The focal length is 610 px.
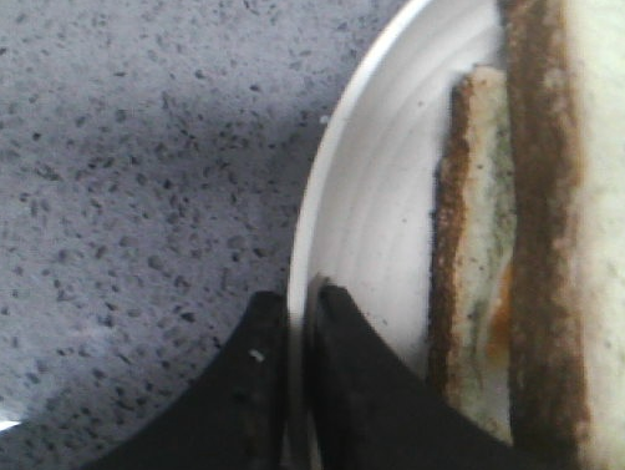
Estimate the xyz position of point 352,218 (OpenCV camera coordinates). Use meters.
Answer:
(0.009, -0.004, 0.134)

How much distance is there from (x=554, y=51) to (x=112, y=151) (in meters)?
0.095

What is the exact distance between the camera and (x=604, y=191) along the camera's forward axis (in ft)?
0.346

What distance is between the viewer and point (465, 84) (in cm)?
13.5

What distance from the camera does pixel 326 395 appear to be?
0.321 ft

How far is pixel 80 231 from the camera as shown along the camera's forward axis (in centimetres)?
13.4

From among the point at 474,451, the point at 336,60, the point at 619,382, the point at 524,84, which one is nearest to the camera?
the point at 474,451

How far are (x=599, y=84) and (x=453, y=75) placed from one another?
36 mm

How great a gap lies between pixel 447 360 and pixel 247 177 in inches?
2.35

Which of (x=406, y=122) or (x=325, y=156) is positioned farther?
(x=406, y=122)

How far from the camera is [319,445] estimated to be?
0.358 ft

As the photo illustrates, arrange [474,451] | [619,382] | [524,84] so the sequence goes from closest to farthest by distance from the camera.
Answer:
[474,451]
[619,382]
[524,84]

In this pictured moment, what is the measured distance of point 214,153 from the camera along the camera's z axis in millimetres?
142

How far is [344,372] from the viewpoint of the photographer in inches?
3.44

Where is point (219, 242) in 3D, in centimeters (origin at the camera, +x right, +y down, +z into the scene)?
(-2.1, 0.2, 14.0)

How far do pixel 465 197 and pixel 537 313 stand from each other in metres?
0.027

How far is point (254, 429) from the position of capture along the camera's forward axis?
0.075 meters

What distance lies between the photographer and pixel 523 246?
120 mm

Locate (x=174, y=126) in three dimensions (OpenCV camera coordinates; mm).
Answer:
(-32, -25, 141)

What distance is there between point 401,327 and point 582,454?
47mm

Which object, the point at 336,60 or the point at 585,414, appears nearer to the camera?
the point at 585,414

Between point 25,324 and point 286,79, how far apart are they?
3.17 inches

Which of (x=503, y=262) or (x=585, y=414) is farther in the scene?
(x=503, y=262)
